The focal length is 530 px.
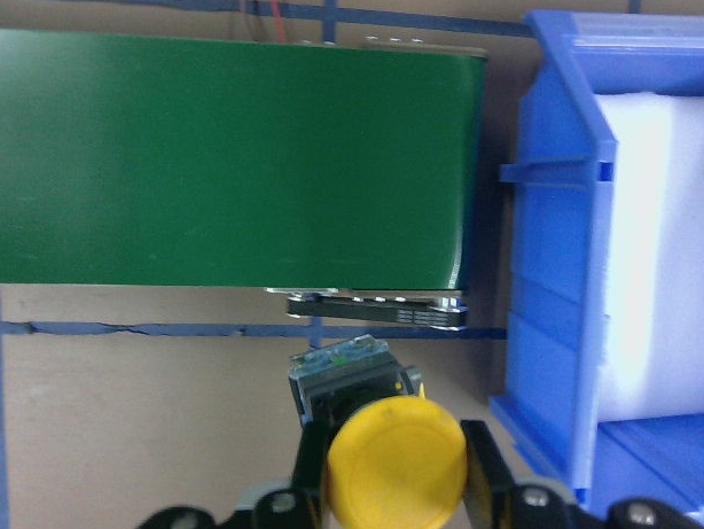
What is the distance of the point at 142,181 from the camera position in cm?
32.0

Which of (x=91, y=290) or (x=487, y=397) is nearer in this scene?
(x=91, y=290)

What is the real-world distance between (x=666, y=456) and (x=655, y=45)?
27.7 cm

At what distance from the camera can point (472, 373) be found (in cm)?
43.4

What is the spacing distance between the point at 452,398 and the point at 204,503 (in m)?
0.223

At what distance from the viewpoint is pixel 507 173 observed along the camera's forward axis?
39.5 centimetres

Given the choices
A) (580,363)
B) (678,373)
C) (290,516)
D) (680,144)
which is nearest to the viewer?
(290,516)

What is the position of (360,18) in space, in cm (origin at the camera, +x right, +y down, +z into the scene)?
(0.6, -17.9, 38.9)

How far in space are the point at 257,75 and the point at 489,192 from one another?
19.4cm

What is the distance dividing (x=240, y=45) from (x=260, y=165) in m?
0.071

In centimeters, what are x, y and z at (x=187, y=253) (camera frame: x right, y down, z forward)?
(-10.1, -0.7, 32.9)

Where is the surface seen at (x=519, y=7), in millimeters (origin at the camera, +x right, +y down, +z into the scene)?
(126, -193, 399)

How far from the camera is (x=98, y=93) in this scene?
1.016 ft

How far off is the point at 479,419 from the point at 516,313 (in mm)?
104

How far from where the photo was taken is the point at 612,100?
0.380 metres

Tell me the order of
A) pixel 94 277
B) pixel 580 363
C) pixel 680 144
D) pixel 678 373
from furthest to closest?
pixel 678 373 → pixel 680 144 → pixel 94 277 → pixel 580 363

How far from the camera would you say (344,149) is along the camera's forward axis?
32.9cm

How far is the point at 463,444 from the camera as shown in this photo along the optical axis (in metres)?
0.134

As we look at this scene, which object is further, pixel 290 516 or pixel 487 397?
pixel 487 397

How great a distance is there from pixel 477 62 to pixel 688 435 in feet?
1.034

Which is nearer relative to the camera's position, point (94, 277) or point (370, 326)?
point (94, 277)

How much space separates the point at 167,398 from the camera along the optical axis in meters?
0.427

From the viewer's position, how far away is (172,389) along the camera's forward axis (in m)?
0.426
